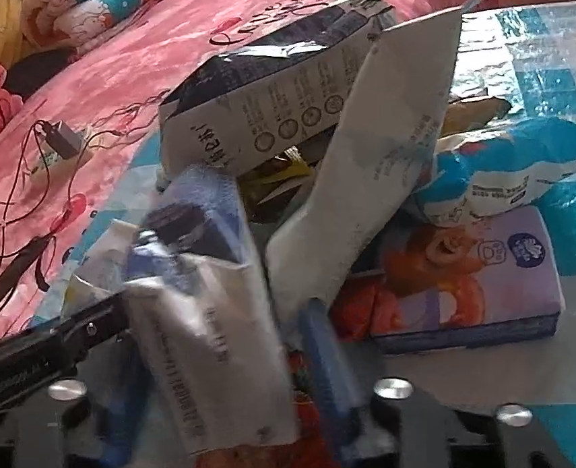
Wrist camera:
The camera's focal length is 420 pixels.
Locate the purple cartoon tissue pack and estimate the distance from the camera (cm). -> (461, 279), 14.4 cm
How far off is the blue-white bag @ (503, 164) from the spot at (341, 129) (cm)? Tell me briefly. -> It comes to 6.6 cm.
